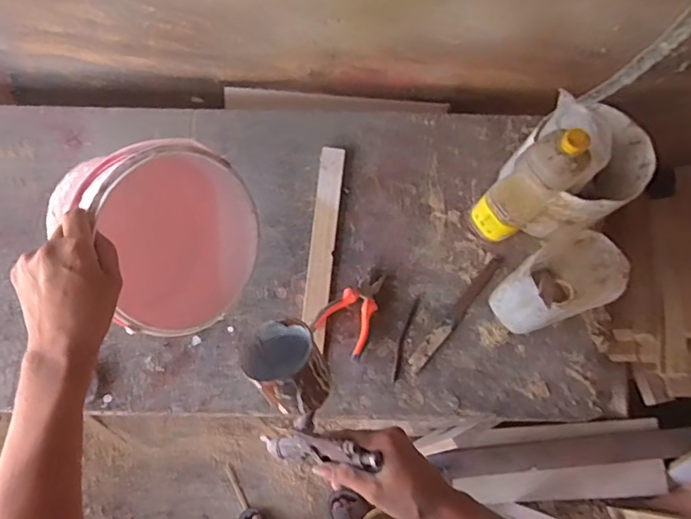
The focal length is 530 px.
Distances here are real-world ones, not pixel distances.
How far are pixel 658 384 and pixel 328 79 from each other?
47.71 inches

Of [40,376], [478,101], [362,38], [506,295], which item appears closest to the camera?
[40,376]

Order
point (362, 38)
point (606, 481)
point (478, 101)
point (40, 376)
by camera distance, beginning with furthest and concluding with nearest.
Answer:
point (606, 481), point (478, 101), point (362, 38), point (40, 376)

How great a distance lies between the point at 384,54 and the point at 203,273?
1.749ft

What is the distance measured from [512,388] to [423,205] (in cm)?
33.9

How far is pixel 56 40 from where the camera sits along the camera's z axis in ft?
2.91

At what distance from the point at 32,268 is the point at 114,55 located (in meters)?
0.70

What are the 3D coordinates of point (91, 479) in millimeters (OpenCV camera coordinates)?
(-737, 639, 1373)

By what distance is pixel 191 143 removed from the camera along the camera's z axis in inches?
19.30

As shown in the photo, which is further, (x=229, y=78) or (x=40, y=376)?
(x=229, y=78)

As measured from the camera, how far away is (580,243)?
0.86 m

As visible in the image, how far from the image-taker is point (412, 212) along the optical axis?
0.95m

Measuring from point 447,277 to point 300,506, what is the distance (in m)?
0.91

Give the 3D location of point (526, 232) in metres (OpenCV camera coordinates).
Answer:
(0.300, -0.041, 0.982)

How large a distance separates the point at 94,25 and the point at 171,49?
13.3cm

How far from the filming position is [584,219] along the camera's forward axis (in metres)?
0.88

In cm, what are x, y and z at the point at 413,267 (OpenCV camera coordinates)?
(10.5, 1.9, 92.4)

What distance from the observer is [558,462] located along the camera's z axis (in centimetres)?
156.7

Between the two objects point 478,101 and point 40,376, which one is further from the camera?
point 478,101

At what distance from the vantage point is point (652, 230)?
4.461 ft

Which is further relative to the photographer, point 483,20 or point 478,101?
point 478,101

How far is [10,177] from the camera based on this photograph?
868mm

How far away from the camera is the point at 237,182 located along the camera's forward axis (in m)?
0.53
